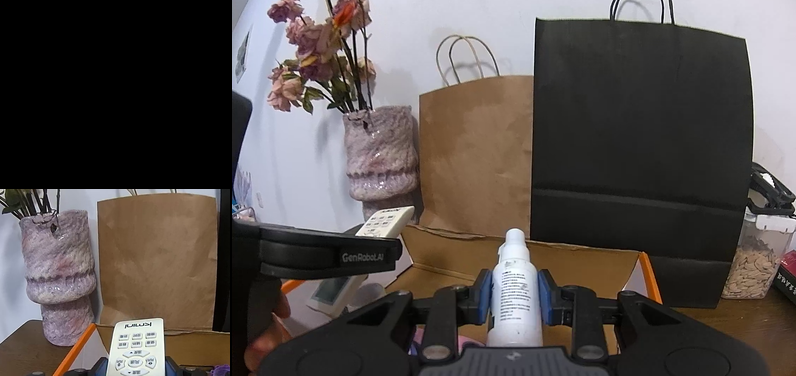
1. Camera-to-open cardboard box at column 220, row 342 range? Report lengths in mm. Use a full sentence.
From the viewpoint of this photo, the open cardboard box at column 220, row 342 is 242 millimetres away.
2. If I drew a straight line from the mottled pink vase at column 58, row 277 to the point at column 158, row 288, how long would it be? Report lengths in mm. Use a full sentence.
The mottled pink vase at column 58, row 277 and the point at column 158, row 288 sit about 160 millimetres from each other.
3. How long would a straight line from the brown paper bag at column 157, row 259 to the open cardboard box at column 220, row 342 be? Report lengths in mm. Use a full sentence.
The distance from the brown paper bag at column 157, row 259 to the open cardboard box at column 220, row 342 is 160 millimetres.
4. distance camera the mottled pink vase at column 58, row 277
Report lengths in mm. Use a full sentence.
The distance from the camera to the mottled pink vase at column 58, row 277 is 301 millimetres.
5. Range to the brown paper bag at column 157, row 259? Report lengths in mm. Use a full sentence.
By my estimate, the brown paper bag at column 157, row 259 is 301 millimetres from the camera.
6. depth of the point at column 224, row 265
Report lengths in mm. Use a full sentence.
In this image, the depth of the point at column 224, row 265 is roughly 257 millimetres.
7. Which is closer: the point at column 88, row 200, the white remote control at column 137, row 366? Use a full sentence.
Of the white remote control at column 137, row 366 and the point at column 88, row 200, the one nearer the lens is the white remote control at column 137, row 366.
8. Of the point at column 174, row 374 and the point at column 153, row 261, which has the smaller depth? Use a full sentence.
From the camera's viewpoint, the closer of the point at column 174, row 374 and the point at column 153, row 261 is the point at column 174, row 374.
